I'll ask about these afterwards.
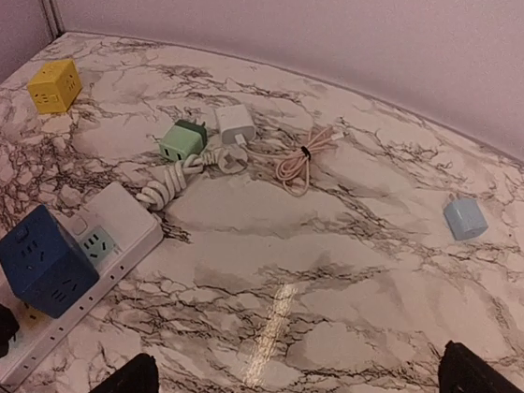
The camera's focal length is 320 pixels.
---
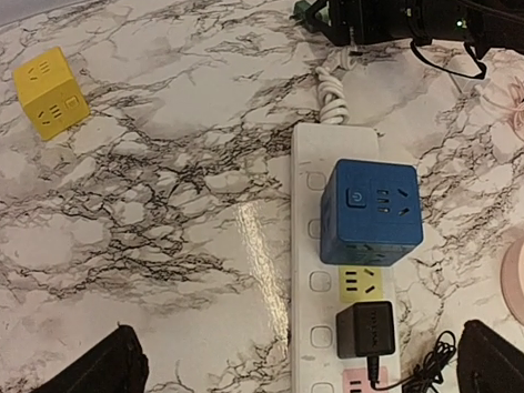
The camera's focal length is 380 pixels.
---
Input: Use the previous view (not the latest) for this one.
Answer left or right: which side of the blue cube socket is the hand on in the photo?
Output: Left.
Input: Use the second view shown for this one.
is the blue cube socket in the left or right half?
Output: Right.
